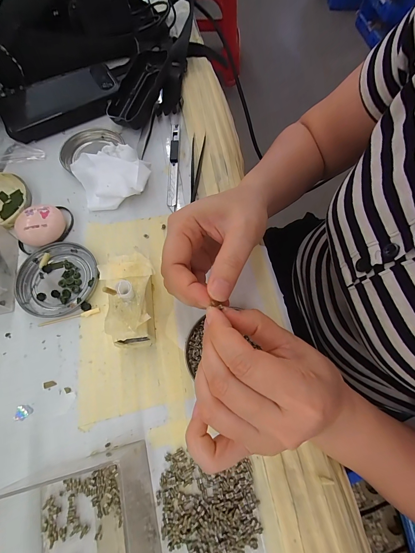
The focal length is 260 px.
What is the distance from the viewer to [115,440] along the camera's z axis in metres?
0.215

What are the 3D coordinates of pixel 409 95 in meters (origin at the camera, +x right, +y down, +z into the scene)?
(0.155, -0.140, 0.200)

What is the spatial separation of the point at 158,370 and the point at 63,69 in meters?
0.467

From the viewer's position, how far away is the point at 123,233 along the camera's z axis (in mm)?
290

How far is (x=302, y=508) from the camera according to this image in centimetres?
19.1

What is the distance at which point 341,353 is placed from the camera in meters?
0.306

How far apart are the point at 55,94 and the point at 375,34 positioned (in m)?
2.335

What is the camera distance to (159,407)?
0.224 m

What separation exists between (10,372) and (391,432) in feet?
1.057

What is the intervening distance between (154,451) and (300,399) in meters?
0.143

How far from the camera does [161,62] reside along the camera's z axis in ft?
1.152

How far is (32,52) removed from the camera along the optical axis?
37.3cm

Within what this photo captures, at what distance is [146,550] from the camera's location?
185 millimetres

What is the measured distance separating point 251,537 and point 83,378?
18.0 cm

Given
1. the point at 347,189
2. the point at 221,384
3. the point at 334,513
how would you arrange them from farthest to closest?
the point at 347,189 → the point at 334,513 → the point at 221,384

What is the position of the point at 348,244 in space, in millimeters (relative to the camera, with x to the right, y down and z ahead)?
(132, -30, 243)

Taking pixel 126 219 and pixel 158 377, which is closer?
pixel 158 377

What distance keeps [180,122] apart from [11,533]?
44.0 cm

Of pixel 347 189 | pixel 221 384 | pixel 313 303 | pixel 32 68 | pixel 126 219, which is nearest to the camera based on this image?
pixel 221 384

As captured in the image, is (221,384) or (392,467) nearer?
(221,384)

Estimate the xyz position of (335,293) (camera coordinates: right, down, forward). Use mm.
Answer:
(149, 20, 302)

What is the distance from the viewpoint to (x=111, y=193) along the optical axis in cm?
29.1

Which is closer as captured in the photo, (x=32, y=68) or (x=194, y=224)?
(x=194, y=224)
